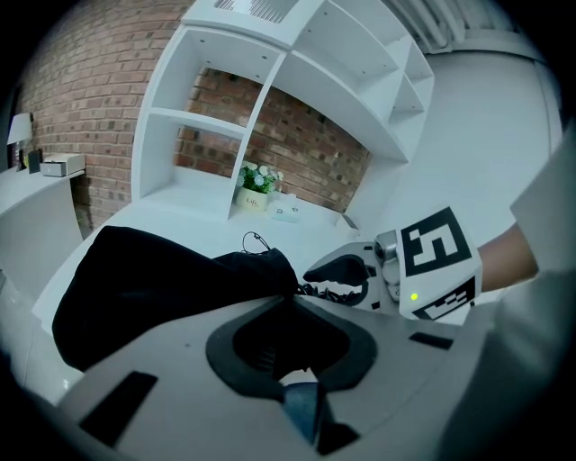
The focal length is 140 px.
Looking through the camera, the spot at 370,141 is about 56.4 cm away.
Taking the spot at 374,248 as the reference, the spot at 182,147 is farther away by 31.9 cm.
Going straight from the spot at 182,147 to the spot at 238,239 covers 52.6 cm.
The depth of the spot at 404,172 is 53.8 cm.
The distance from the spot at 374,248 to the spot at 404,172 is 71.6 cm.
